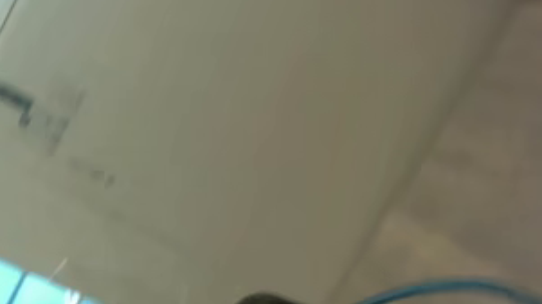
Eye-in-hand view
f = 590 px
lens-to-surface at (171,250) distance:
917 mm.
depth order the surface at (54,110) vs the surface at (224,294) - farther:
The surface at (224,294).
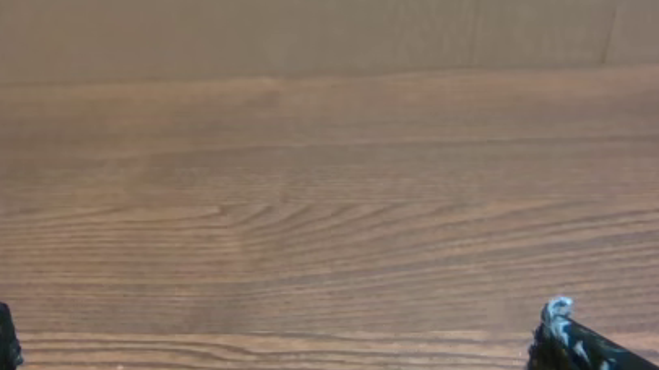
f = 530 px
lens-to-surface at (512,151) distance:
465 mm.
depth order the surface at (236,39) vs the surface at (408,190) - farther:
The surface at (236,39).
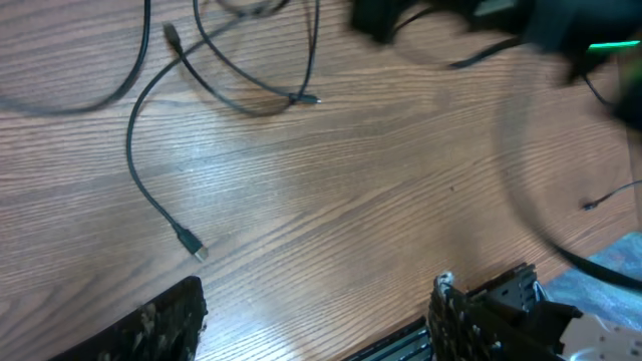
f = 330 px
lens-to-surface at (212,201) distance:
362 mm.
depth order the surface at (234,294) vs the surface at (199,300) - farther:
The surface at (234,294).
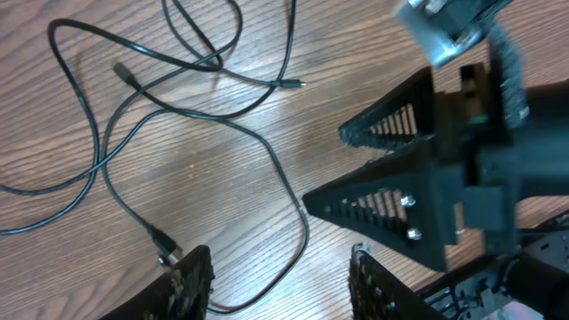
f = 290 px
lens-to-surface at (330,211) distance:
171 mm.
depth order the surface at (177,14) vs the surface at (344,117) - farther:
The surface at (344,117).
